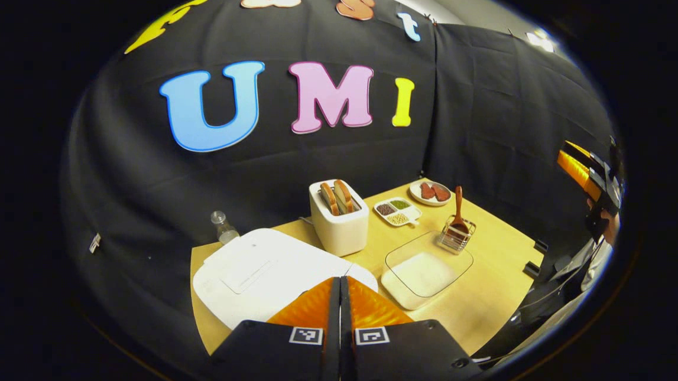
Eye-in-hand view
Which of these two is further from the camera: the point at (x=406, y=319), the point at (x=228, y=256)? Answer: The point at (x=228, y=256).
The point at (x=343, y=208) or the point at (x=355, y=103): which one is nearer the camera? Answer: The point at (x=343, y=208).
how far is the point at (x=355, y=103) from the point at (x=414, y=244) in real life Answer: 591 millimetres.
Compute the depth of the point at (x=414, y=244) in camera coordinates. Answer: 460 millimetres.
The point at (x=463, y=186) closer than the point at (x=208, y=265)? Answer: No.
Estimate the distance that separates the point at (x=463, y=186) and the point at (x=343, y=208). Answer: 995 millimetres.
